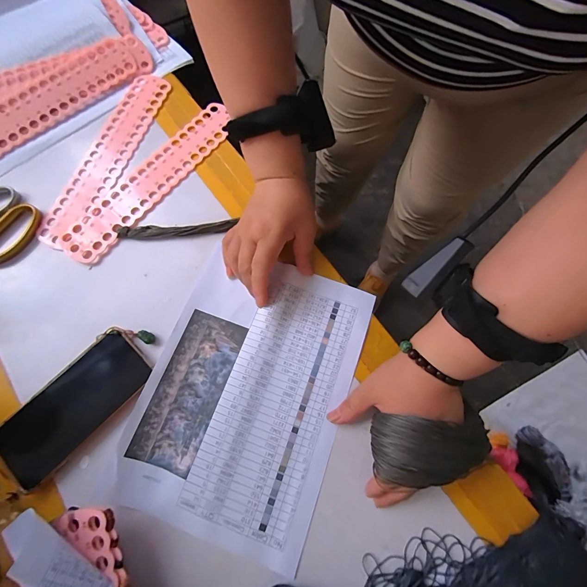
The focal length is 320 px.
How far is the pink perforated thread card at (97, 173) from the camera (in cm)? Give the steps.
Endpoints: (159, 77), (51, 247)
True span: about 27.7 cm
Apparent span = sqrt((159 - 51)^2 + (247 - 77)^2) = 201 px
Depth = focal length * true span / apparent span = 320 * 27.7 / 201 = 44.1 cm
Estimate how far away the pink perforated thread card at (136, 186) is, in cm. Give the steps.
Endpoints: (71, 256), (224, 109)
True span: about 28.5 cm
Apparent span = sqrt((224 - 71)^2 + (256 - 109)^2) = 212 px
Depth = focal length * true span / apparent span = 320 * 28.5 / 212 = 43.0 cm
